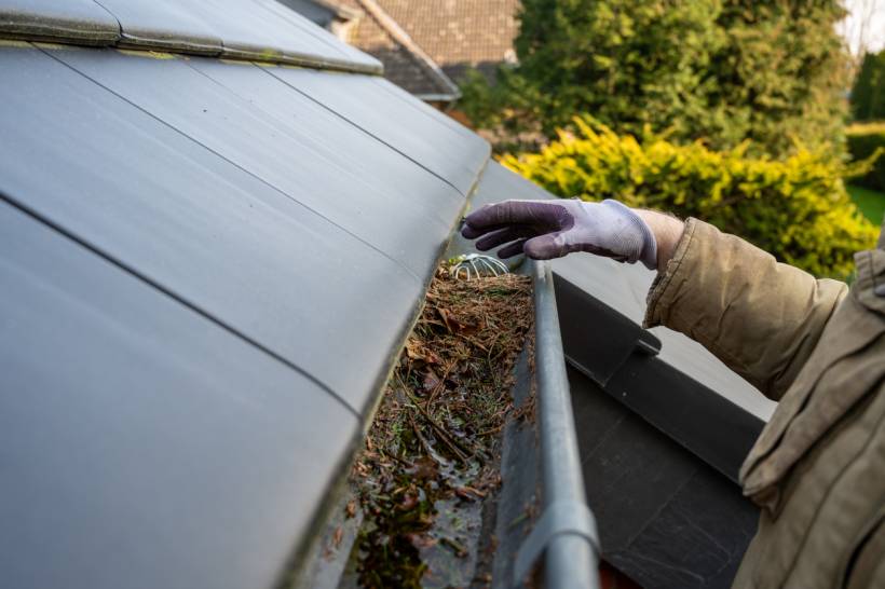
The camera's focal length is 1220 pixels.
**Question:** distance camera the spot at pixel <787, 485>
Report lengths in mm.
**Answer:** 1170

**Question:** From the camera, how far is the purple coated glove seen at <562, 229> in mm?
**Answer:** 1410

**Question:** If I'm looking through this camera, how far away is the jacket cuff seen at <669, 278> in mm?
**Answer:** 1343

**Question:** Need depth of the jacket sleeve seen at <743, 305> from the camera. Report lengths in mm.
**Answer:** 1323

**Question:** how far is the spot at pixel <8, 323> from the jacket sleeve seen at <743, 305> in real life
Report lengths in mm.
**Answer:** 790

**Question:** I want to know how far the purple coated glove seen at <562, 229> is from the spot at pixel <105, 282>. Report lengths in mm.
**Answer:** 640

